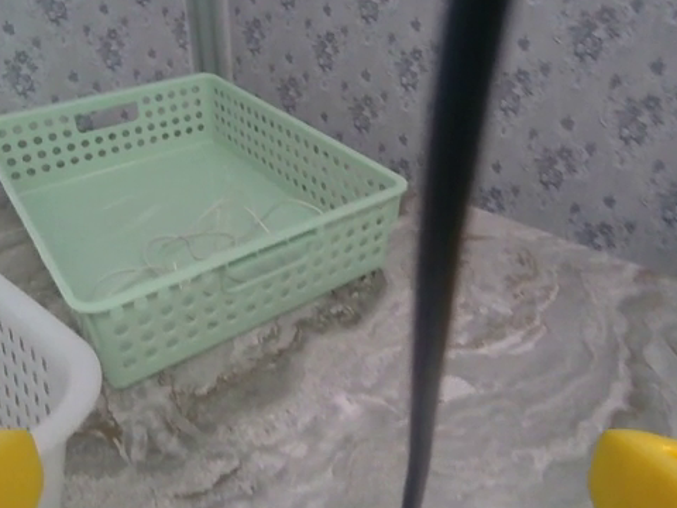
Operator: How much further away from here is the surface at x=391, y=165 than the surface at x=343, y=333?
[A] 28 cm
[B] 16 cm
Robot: A
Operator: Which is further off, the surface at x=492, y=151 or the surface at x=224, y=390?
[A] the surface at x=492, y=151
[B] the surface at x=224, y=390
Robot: A
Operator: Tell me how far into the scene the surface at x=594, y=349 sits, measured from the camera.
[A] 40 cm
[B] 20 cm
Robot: A
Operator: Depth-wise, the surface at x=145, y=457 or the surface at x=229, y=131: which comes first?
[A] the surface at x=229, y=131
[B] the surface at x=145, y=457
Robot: B
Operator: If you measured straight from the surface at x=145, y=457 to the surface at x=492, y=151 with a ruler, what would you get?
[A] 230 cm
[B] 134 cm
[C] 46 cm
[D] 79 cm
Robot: C
